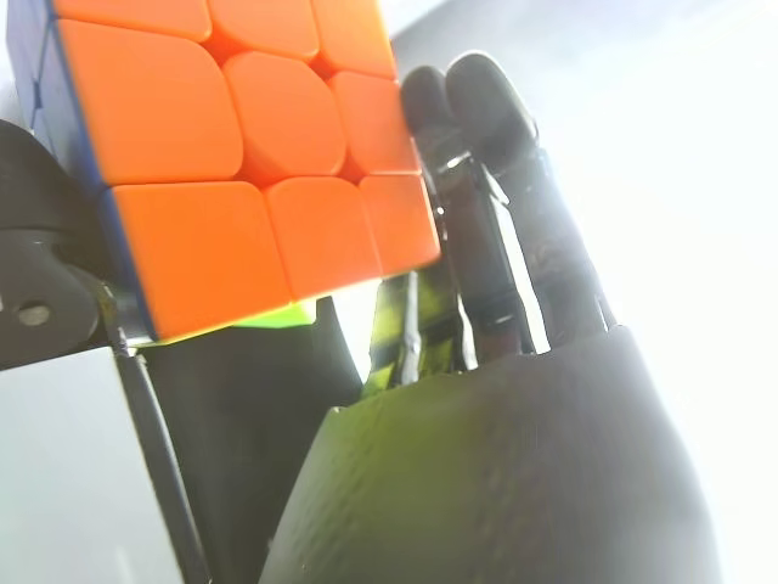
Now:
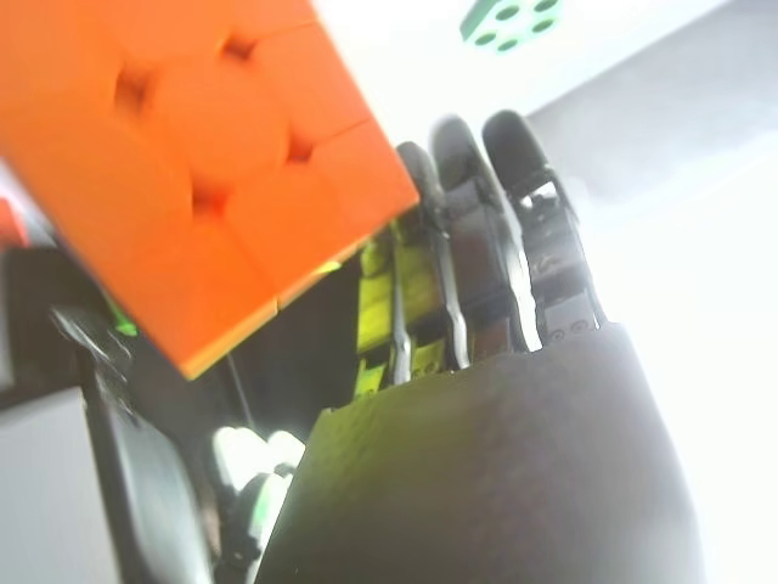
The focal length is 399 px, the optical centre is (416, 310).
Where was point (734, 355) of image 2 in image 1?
[630, 259]
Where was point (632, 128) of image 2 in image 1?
[545, 27]
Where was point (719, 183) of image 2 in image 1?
[623, 85]
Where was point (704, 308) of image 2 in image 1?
[605, 214]
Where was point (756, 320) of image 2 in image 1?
[651, 223]
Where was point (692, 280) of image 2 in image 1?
[595, 186]
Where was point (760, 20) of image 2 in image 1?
out of view
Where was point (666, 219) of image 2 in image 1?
[574, 123]
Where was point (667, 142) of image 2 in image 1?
[578, 43]
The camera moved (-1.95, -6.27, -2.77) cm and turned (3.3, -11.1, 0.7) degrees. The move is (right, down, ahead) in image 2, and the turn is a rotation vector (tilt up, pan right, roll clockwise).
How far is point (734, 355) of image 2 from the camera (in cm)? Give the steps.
Same point in image 1: (630, 259)
Lens distortion: small
Corrected for the turn = (630, 259) rotated by (-3.3, 11.1, -0.7) degrees = (740, 273)
Disparity in y = 273 - 355 = -82 px
Pixels from centre = 273 - 310 = -37 px
Depth = (focal length · move down - pixels from centre · move ahead) / disparity = (399 · (-6.27) - (-37) · (-2.77)) / (-82) = (-2501.73 - 102.49) / (-82) = -2604.22 / (-82) = 31.8 cm
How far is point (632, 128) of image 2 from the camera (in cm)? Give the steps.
Same point in image 1: (545, 27)
Lens distortion: small
Corrected for the turn = (545, 27) rotated by (-3.3, 11.1, -0.7) degrees = (626, 36)
Disparity in y = 36 - 128 = -92 px
Pixels from centre = 36 - 310 = -274 px
Depth = (focal length · move down - pixels from centre · move ahead) / disparity = (399 · (-6.27) - (-274) · (-2.77)) / (-92) = (-2501.73 - 758.98) / (-92) = -3260.71 / (-92) = 35.4 cm
